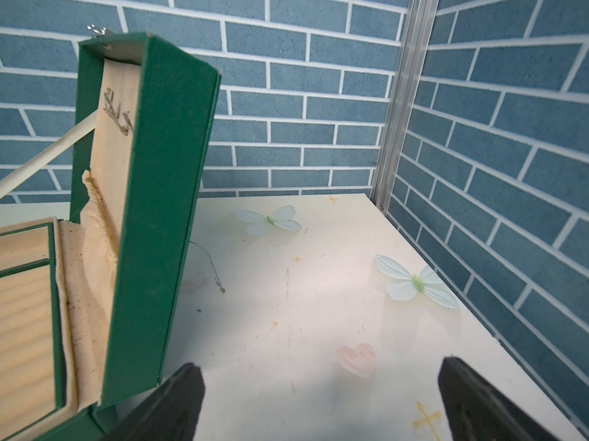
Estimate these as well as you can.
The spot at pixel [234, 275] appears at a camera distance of 312 mm.
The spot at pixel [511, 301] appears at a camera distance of 280 mm.
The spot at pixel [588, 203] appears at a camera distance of 205 mm.
